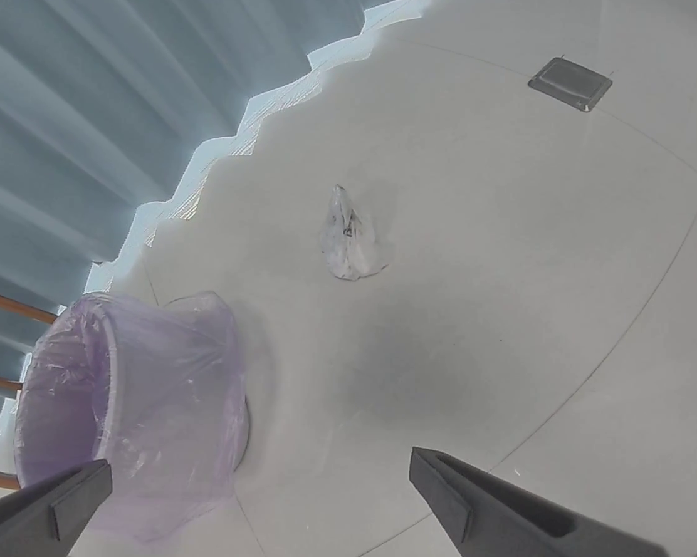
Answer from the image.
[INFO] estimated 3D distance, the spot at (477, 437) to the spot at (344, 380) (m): 0.170
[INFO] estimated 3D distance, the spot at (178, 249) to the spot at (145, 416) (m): 0.501
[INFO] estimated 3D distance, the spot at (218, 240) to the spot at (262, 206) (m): 0.111
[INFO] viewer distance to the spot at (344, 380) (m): 0.402
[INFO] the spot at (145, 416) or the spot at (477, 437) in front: spot at (145, 416)
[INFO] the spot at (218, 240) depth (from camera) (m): 0.595
